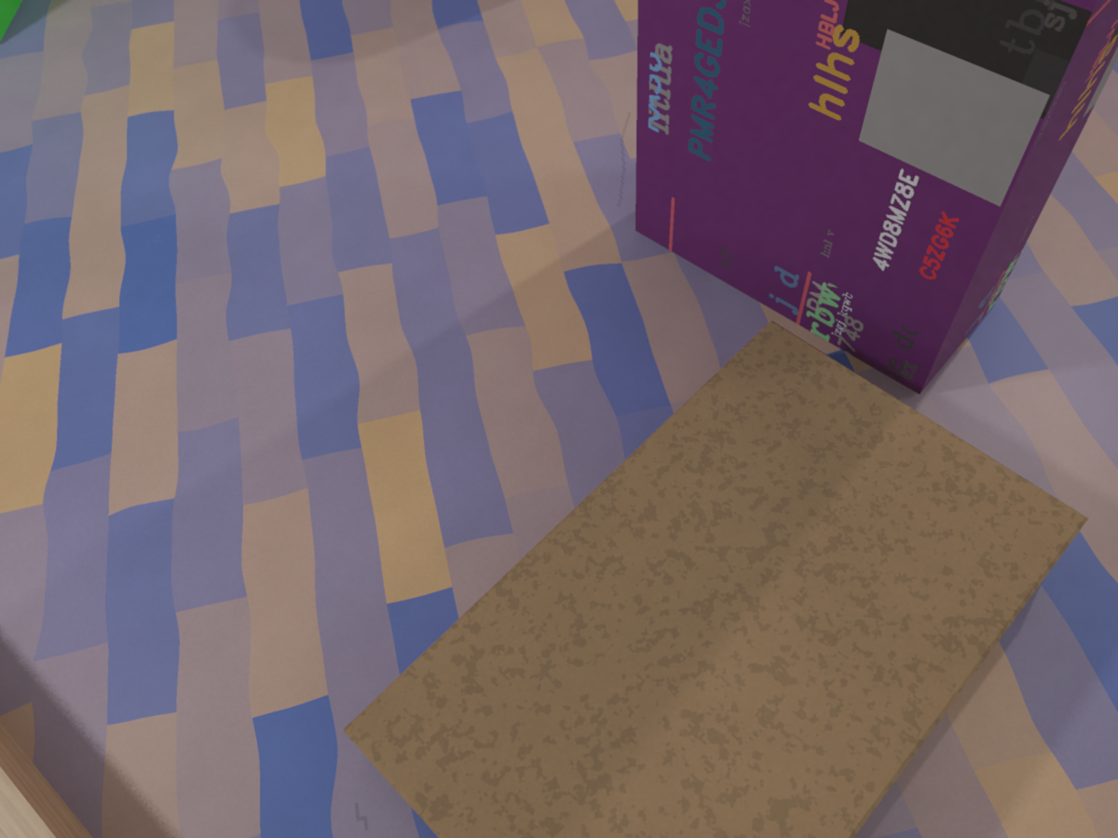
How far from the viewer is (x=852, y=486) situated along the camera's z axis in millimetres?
204

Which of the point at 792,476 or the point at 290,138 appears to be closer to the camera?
the point at 792,476

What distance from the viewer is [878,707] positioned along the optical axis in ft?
0.581

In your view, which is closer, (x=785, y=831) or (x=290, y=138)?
(x=785, y=831)

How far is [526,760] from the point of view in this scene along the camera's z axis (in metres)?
0.176

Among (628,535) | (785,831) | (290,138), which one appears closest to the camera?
(785,831)

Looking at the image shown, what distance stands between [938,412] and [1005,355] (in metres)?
0.027

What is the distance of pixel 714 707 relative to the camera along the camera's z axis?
0.179m

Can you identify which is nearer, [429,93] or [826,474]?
[826,474]

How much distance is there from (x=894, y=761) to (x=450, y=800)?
0.269 ft

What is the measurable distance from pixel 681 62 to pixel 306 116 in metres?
0.152

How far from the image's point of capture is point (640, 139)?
24.8 centimetres

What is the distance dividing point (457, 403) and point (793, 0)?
0.124 m

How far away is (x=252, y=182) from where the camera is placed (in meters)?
0.301

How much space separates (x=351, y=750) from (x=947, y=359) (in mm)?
175

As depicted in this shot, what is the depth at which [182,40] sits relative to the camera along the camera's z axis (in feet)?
1.137

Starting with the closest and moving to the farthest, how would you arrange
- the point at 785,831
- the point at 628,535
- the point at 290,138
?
the point at 785,831 → the point at 628,535 → the point at 290,138

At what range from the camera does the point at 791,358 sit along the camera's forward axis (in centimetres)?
22.4

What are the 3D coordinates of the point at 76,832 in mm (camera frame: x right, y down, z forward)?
(-96, 82, 186)

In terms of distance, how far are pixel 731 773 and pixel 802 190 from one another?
131 millimetres

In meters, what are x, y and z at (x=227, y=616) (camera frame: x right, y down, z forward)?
(-0.077, 0.046, 0.218)

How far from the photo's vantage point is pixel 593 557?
19.8 cm

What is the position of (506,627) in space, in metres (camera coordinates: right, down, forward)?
(-0.011, 0.042, 0.190)
